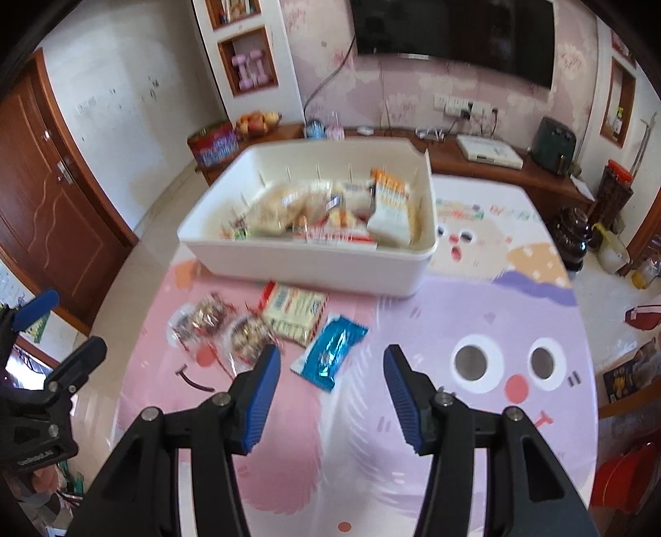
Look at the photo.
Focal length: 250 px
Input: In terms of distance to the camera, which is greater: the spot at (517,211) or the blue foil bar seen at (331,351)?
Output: spot at (517,211)
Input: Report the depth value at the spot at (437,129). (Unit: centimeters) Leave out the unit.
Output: 116
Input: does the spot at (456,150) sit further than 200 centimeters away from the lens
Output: no
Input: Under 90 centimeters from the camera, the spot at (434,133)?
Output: no
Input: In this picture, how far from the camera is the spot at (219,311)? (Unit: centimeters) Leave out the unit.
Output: 29
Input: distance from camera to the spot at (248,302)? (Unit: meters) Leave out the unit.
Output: 0.31
